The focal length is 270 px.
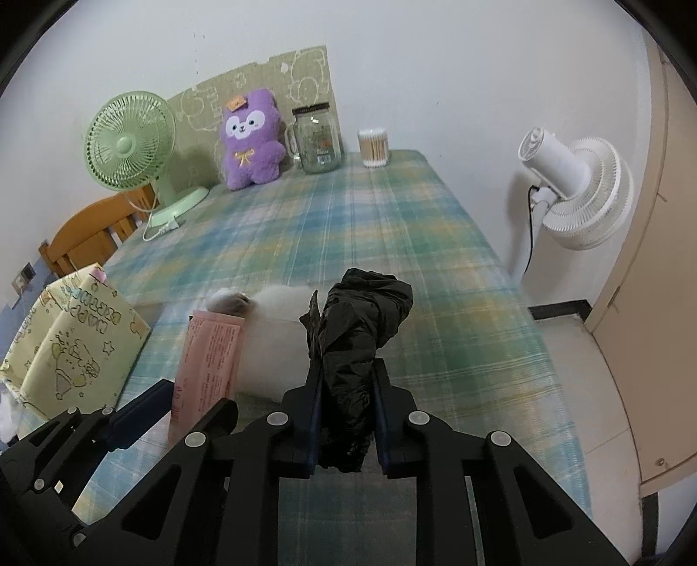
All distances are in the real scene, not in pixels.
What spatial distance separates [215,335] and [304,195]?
0.330m

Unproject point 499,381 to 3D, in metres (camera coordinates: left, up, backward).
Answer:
(-0.100, -0.053, -0.149)

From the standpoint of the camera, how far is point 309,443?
0.236 ft

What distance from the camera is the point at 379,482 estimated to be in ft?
0.399

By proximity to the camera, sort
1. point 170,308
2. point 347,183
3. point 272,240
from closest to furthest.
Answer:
point 170,308 → point 272,240 → point 347,183

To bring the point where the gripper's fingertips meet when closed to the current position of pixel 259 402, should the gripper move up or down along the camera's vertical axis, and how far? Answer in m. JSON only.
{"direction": "down", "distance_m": 0.033}

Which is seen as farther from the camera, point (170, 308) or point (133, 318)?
point (170, 308)

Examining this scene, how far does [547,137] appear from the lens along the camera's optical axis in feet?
1.097

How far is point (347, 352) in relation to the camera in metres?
0.104

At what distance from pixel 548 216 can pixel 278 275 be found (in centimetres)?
58.5

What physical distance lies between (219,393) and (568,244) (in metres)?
0.646

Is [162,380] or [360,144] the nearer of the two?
[162,380]

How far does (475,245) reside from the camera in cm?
25.2

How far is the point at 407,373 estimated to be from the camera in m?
0.168

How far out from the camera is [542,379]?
5.54 inches

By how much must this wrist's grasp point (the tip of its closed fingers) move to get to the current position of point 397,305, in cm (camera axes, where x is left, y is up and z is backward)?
(-2.4, 3.4, -0.1)

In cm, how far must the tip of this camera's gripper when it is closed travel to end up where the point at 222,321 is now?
7.8

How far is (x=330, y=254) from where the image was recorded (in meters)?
0.275

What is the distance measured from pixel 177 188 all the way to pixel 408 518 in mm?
830

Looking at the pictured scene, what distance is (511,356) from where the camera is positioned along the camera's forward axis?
15.9 cm

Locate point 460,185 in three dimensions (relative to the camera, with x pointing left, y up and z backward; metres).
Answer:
(-0.291, 0.292, -0.600)

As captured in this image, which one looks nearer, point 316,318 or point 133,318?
point 316,318

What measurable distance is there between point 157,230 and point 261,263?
0.384 m

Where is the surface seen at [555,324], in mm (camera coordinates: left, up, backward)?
(-946, -113, -940)

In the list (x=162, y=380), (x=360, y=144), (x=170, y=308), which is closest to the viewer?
(x=162, y=380)

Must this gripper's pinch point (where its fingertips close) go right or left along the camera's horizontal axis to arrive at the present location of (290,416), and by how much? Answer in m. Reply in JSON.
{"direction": "left", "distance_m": 0.019}
